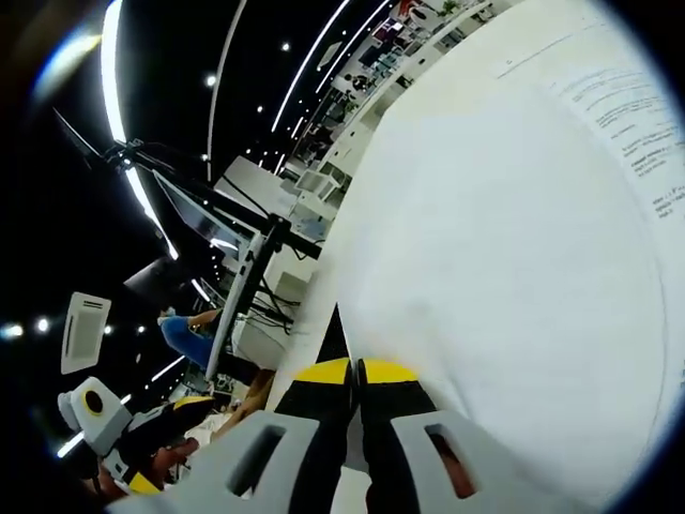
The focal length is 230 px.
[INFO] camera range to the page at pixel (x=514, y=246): 9.8 cm
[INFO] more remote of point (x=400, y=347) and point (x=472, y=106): point (x=472, y=106)
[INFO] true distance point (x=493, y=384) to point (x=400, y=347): 7.6 cm
